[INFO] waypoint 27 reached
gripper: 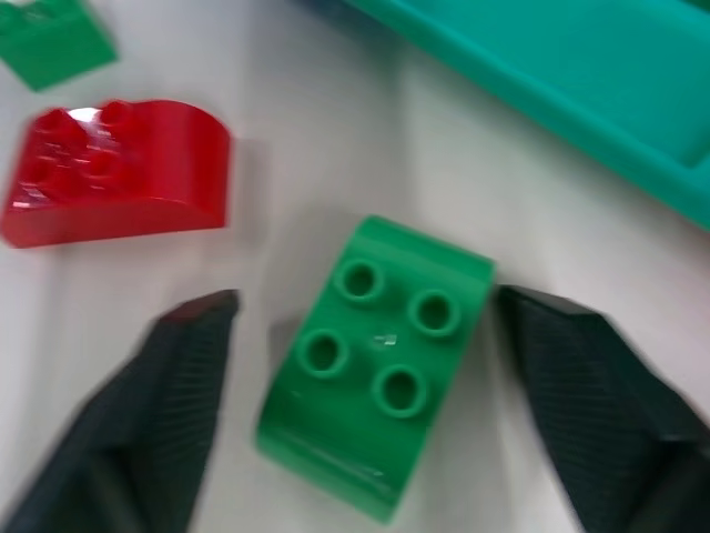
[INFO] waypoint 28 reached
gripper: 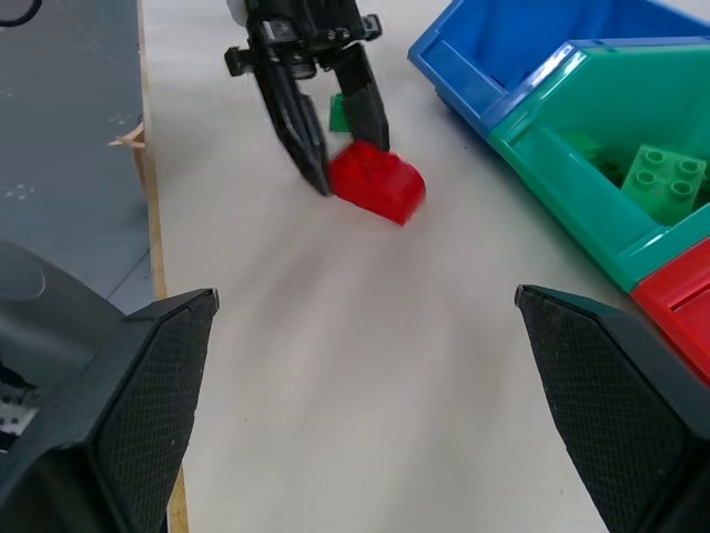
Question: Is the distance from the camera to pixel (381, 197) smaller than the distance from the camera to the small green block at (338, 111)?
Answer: Yes.

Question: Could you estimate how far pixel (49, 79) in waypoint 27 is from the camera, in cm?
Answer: 14.4cm.

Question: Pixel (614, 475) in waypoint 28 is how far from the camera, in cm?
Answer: 6.9cm.

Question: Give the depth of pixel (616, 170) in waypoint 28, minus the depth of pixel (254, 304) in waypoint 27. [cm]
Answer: 16.3cm.

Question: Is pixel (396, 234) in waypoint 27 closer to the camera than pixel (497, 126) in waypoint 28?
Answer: Yes.

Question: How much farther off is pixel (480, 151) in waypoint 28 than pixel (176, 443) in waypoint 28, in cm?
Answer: 21.9cm.

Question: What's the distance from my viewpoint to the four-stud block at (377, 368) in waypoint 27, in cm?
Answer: 8.3cm.

